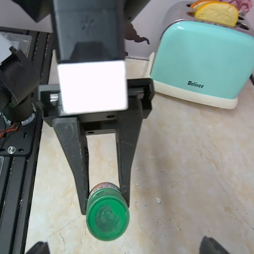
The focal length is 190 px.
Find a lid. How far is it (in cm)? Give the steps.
Location: (107, 214)
Endpoints: (86, 217), (129, 217)
Span in pixels = 129 - 86 = 43 px
True span ≈ 3.2 cm
Distance from the camera = focal length * true span / span in pixels = 190 * 3.2 / 43 = 14.1 cm
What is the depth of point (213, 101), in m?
0.54
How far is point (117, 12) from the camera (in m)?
0.08
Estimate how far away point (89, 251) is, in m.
0.34
